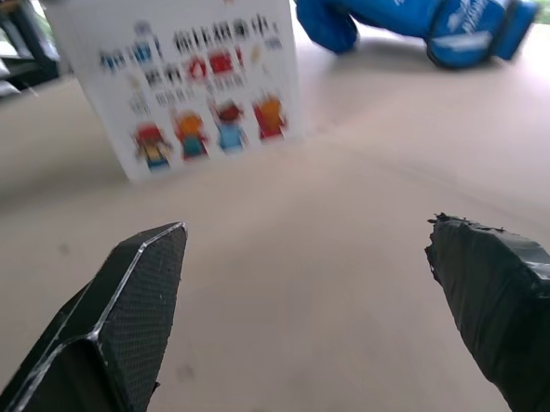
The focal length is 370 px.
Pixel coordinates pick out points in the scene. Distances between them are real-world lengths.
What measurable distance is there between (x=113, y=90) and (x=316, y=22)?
0.309 metres

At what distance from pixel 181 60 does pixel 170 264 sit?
228 millimetres

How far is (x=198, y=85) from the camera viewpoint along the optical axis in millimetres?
292

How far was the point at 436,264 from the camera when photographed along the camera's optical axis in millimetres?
99

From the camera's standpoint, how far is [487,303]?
0.075m

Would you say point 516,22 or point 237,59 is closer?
point 237,59

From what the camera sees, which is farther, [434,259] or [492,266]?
[434,259]

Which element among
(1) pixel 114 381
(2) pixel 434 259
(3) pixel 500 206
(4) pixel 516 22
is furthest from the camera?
(4) pixel 516 22

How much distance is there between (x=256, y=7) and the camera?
10.61 inches

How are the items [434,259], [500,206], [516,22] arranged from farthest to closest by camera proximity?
[516,22] → [500,206] → [434,259]

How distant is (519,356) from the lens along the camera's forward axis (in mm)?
66

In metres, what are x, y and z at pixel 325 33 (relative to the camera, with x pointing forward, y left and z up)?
(0.486, -0.067, 0.231)

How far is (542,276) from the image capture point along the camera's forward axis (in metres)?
0.065

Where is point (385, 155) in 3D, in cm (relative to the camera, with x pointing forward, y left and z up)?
(31.6, -9.5, 4.3)

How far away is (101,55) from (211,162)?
12.5 cm

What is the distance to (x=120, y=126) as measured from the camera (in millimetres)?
291

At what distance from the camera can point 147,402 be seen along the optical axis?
7.3 cm

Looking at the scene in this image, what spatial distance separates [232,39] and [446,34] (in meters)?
0.277

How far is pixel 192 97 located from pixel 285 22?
9.4cm

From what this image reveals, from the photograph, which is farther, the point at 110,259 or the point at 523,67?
the point at 523,67

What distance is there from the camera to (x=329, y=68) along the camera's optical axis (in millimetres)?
482

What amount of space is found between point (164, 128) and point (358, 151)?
0.555 ft

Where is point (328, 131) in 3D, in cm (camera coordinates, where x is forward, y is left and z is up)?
(35.9, -5.3, 7.3)
